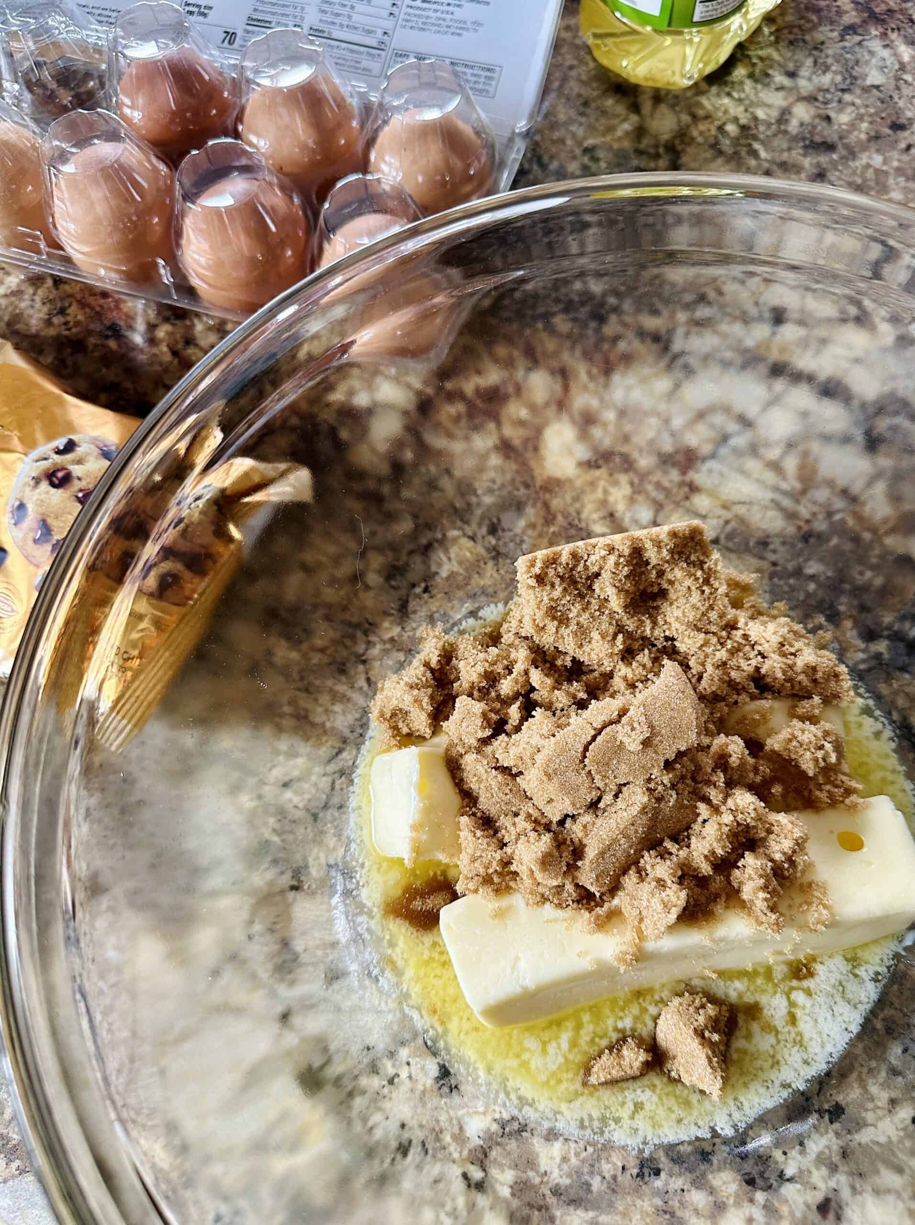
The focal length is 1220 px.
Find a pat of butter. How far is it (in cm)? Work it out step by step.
Location: (415, 804)
Opposite edges: (408, 749), (420, 859)
Span in pixels = √((420 − 408)² + (859 − 749)²) = 111 px
Physical span ≈ 3.1 cm
Depth = focal length × physical span / span in pixels = 1220 × 3.1 / 111 = 34.1 cm
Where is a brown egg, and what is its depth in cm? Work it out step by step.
Location: (115, 211)
Opposite edges: (98, 142), (132, 279)
Span in pixels = √((132 − 98)² + (279 − 142)²) = 141 px
Physical span ≈ 4.8 cm
Depth = focal length × physical span / span in pixels = 1220 × 4.8 / 141 = 41.5 cm
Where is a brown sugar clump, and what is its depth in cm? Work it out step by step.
Location: (630, 736)
Opposite edges: (402, 670), (854, 795)
Span in pixels = √((854 − 402)² + (795 − 670)²) = 469 px
Physical span ≈ 12.9 cm
Depth = focal length × physical span / span in pixels = 1220 × 12.9 / 469 = 33.6 cm
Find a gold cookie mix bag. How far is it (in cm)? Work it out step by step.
Location: (162, 587)
Opposite edges: (71, 707), (250, 460)
Span in pixels = √((250 − 71)² + (707 − 460)²) = 305 px
Physical span ≈ 8.8 cm
Depth = focal length × physical span / span in pixels = 1220 × 8.8 / 305 = 35.2 cm
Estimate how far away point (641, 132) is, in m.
0.438
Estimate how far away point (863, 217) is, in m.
0.350
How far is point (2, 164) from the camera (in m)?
0.427
